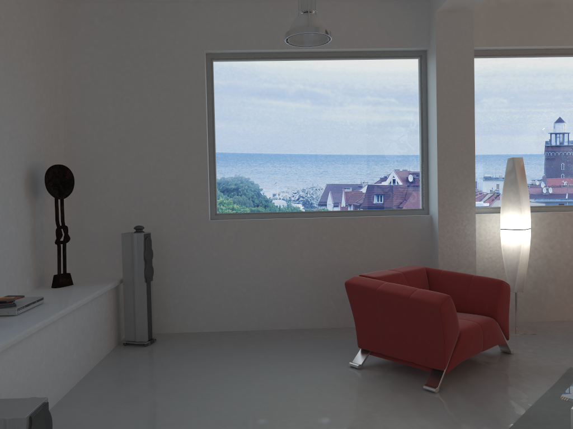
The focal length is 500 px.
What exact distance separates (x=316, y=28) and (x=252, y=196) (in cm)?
210

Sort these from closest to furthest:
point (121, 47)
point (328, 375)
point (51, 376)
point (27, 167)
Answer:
point (51, 376)
point (328, 375)
point (27, 167)
point (121, 47)

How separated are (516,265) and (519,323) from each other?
2.71 feet

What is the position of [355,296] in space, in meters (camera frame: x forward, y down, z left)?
(4.16, 0.69, -0.57)

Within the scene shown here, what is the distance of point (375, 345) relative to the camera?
4.06 meters

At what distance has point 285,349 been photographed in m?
4.64

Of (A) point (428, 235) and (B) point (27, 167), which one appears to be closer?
(B) point (27, 167)

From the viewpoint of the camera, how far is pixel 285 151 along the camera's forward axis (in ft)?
17.8

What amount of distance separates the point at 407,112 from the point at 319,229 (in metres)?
1.62

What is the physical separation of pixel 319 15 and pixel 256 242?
250cm

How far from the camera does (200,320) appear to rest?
5.33 m

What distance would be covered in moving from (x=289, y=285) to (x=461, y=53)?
3.02 meters

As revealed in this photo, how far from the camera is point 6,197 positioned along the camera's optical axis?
13.3ft

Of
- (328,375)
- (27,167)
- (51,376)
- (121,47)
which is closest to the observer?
(51,376)

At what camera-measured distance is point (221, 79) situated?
5381 mm

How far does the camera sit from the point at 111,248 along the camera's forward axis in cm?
528

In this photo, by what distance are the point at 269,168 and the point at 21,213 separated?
244 cm

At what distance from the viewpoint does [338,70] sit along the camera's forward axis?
214 inches

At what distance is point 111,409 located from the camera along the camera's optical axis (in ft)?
11.2

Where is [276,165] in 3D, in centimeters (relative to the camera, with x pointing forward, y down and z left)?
(543, -54, 11)

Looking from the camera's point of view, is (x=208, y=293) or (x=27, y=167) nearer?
(x=27, y=167)

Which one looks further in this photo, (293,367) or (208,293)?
(208,293)

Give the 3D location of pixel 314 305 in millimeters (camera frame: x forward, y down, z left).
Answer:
(5370, 990, -300)
